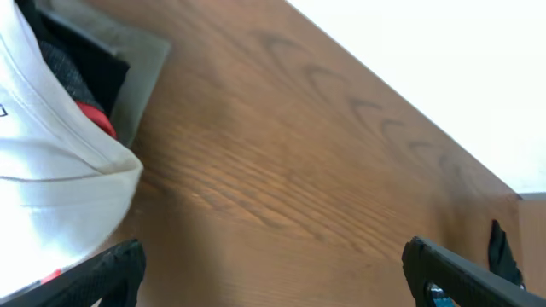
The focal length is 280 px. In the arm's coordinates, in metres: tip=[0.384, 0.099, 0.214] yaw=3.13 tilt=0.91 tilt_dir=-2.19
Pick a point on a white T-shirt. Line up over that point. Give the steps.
White T-shirt: pixel (51, 182)
Going straight down, the gripper lands at: (138, 232)
Offset right in the picture ≈ -0.069 m
Offset up in the picture ≈ 0.032 m
Picture right, in the arm's axes = (cos(yaw), sin(yaw)) = (cos(3.13), sin(3.13)) = (-1.000, 0.012)
Picture up, in the arm's axes = (-sin(yaw), cos(yaw)) = (-0.012, -1.000)
Move = offset right · picture right + offset up · picture up = -0.069 · (-1.000, 0.012) + 0.032 · (-0.012, -1.000) = (0.069, -0.033) m
New position = tip + move = (0.384, 0.099) + (0.069, -0.033) = (0.453, 0.066) m
Length of the move = √(0.069² + (-0.033)²) = 0.076 m
Already lined up (within 0.02 m)? 0.076 ≥ 0.02, so no
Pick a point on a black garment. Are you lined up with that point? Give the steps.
Black garment: pixel (86, 72)
Going straight down, the gripper lands at: (138, 232)
Offset right in the picture ≈ -0.063 m
Offset up in the picture ≈ 0.124 m
Picture right, in the arm's axes = (cos(yaw), sin(yaw)) = (cos(3.13), sin(3.13)) = (-1.000, 0.012)
Picture up, in the arm's axes = (-sin(yaw), cos(yaw)) = (-0.012, -1.000)
Move = offset right · picture right + offset up · picture up = -0.063 · (-1.000, 0.012) + 0.124 · (-0.012, -1.000) = (0.062, -0.125) m
New position = tip + move = (0.384, 0.099) + (0.062, -0.125) = (0.446, -0.026) m
Length of the move = √(0.062² + (-0.125)²) = 0.140 m
Lined up (within 0.02 m)? 0.140 ≥ 0.02, so no
